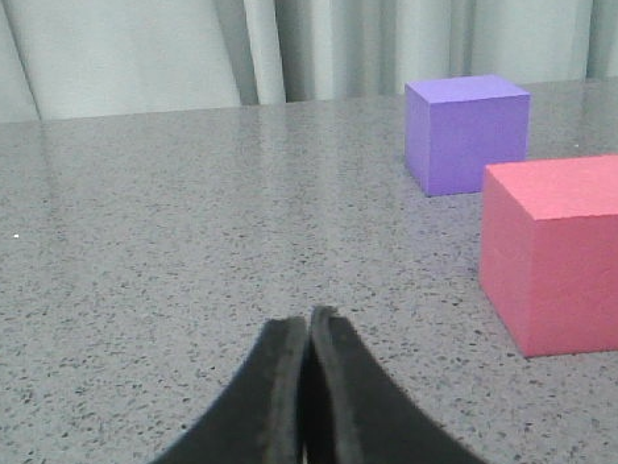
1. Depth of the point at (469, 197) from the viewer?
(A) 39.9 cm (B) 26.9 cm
(A) 39.9 cm
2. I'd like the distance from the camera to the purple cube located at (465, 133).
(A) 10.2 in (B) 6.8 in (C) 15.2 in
(C) 15.2 in
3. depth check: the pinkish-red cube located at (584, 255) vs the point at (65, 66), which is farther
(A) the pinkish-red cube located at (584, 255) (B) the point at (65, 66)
(B) the point at (65, 66)
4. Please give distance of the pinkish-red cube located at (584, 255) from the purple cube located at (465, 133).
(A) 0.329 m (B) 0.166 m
(B) 0.166 m
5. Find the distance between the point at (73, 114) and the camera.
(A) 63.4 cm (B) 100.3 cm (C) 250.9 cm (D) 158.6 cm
(A) 63.4 cm
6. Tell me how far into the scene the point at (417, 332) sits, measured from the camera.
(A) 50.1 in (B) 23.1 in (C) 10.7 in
(C) 10.7 in
